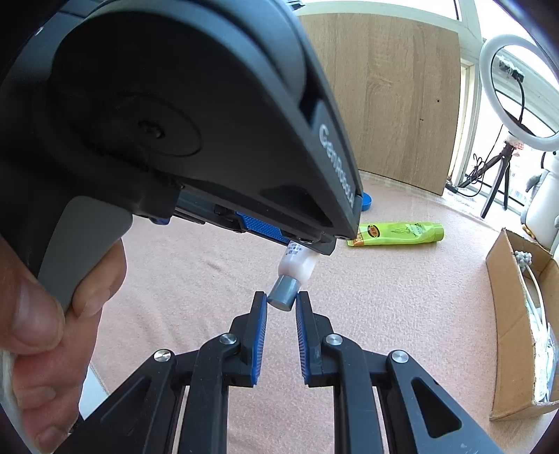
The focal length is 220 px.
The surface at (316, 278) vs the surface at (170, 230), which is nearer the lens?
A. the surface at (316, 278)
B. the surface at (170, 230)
A
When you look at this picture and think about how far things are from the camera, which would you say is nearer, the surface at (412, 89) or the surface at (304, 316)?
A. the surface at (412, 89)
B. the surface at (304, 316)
B
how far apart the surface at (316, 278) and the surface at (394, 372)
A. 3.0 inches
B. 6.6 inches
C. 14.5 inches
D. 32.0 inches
B
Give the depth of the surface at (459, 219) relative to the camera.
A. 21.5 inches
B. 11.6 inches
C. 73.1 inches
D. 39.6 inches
B
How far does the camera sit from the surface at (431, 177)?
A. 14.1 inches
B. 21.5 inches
A
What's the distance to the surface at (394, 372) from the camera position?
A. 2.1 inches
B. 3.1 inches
A
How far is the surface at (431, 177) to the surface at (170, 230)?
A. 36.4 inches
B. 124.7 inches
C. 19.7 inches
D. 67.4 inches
C
